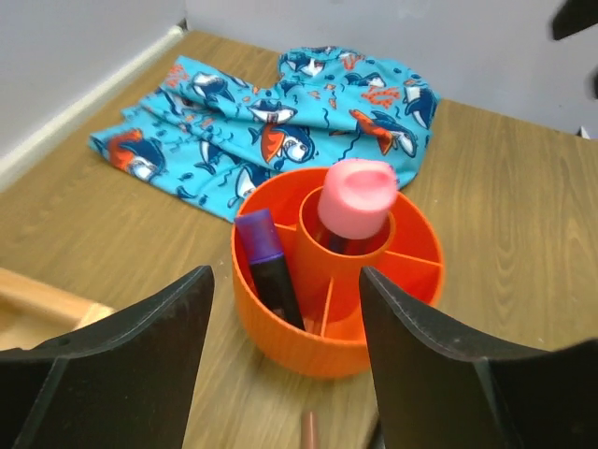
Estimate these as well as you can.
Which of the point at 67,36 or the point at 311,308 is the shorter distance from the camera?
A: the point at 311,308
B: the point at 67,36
A

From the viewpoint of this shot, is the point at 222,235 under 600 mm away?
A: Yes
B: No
A

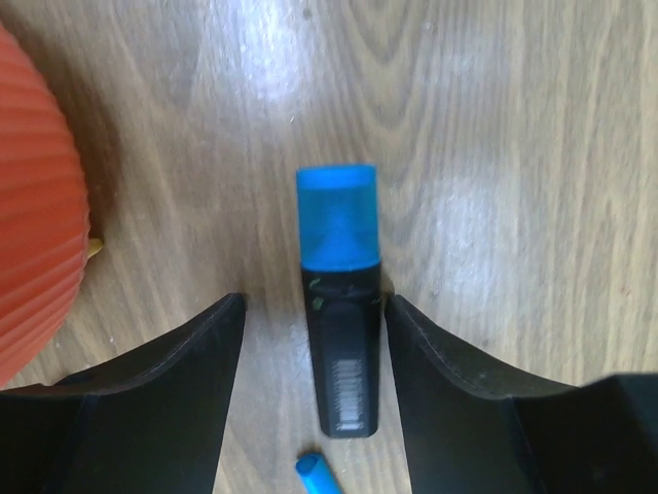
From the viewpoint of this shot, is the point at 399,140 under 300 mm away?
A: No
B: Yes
B

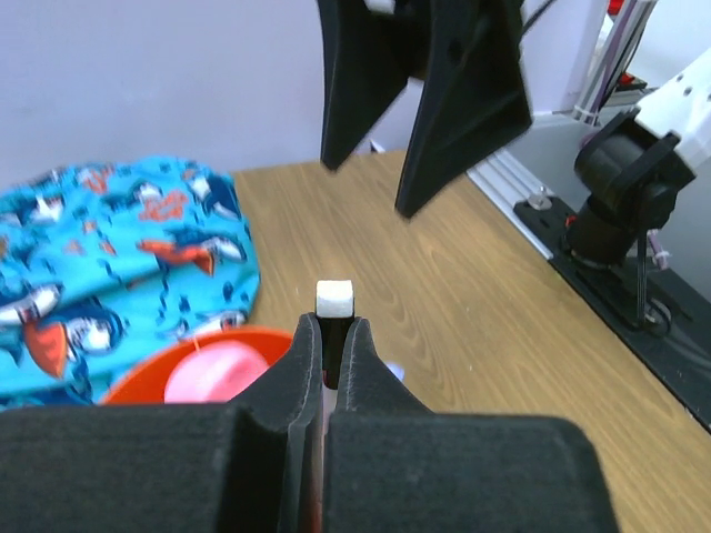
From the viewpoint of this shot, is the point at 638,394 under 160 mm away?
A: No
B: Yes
A

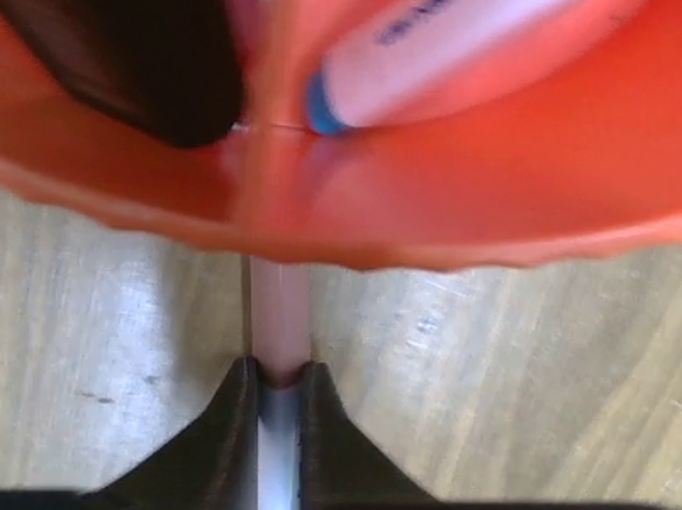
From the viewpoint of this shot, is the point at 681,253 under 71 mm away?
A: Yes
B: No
B

